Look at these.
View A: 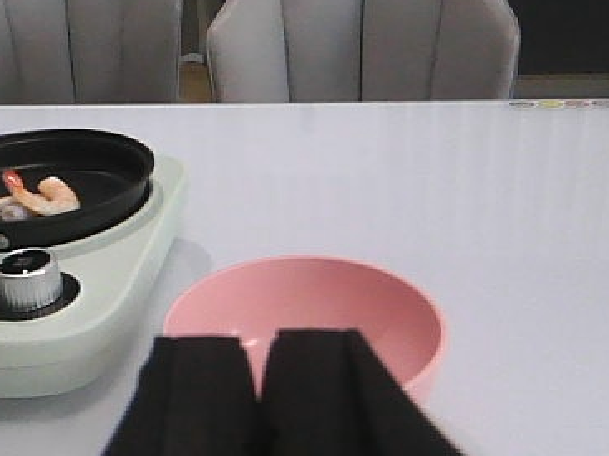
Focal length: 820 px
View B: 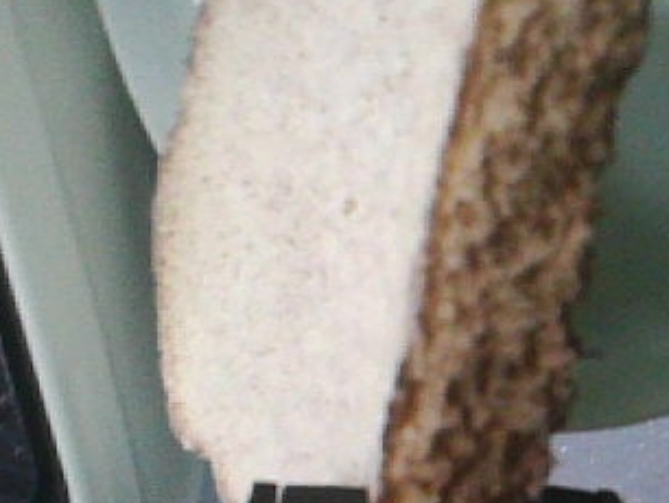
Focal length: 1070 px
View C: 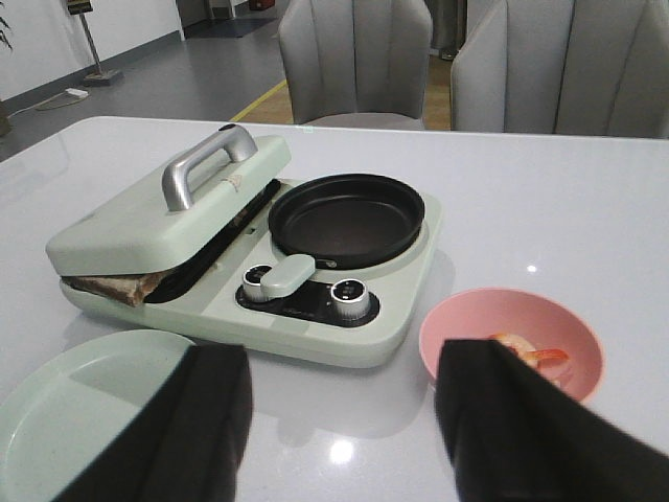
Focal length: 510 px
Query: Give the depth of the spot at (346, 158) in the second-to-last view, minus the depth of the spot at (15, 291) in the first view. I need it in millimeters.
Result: -272
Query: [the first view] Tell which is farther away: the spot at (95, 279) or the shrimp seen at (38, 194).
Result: shrimp seen at (38, 194)
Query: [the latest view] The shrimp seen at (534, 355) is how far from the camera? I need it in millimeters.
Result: 415
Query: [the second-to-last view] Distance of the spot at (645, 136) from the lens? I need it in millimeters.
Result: 161
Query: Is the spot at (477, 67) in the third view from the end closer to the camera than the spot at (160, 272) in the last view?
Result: No.
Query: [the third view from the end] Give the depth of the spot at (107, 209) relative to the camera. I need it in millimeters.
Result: 474
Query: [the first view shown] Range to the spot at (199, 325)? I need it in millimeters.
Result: 432
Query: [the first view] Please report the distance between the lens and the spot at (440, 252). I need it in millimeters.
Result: 587
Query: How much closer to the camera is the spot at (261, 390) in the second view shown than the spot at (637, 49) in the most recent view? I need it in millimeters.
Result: 938
